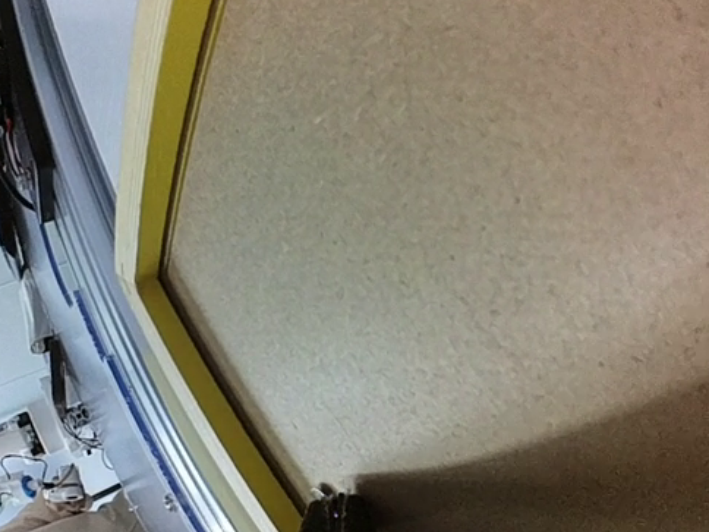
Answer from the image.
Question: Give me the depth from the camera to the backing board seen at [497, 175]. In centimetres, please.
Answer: 5.4

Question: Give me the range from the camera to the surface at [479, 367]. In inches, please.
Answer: 2.5

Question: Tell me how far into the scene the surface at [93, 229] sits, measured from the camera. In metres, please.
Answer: 0.204

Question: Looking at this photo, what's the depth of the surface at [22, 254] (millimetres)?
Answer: 529

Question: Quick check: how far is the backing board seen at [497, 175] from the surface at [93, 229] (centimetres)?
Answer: 20.0

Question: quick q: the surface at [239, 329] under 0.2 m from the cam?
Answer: yes

